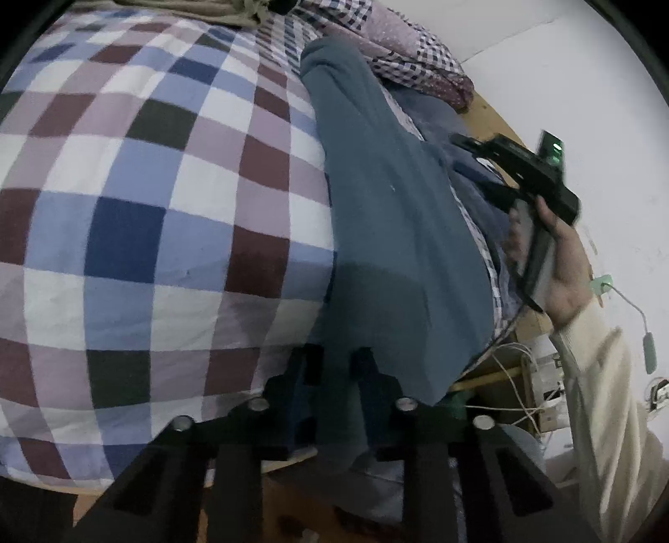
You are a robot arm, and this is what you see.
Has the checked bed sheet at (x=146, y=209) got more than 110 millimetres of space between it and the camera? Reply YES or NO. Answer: NO
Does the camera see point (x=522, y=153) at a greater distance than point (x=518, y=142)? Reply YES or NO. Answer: NO
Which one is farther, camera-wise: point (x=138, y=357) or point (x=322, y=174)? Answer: Point (x=322, y=174)
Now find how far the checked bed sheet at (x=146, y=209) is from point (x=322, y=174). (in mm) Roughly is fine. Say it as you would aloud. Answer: Ninety-one millimetres
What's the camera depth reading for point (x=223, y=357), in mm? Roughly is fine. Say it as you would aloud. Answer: Ninety-one millimetres
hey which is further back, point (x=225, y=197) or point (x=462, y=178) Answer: Point (x=462, y=178)
